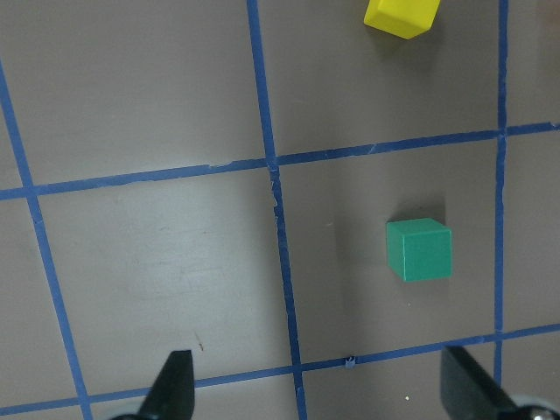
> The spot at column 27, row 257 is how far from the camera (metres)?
In this image, the depth of the spot at column 27, row 257 is roughly 0.409 m.
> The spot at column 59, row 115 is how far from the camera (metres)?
In this image, the depth of the spot at column 59, row 115 is roughly 0.381 m.
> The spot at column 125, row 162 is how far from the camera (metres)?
In this image, the depth of the spot at column 125, row 162 is roughly 0.396 m.
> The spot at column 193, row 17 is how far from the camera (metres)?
In this image, the depth of the spot at column 193, row 17 is roughly 0.372 m.
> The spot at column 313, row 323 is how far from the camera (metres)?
In this image, the depth of the spot at column 313, row 323 is roughly 0.453 m.
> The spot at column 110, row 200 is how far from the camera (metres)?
In this image, the depth of the spot at column 110, row 200 is roughly 0.403 m.
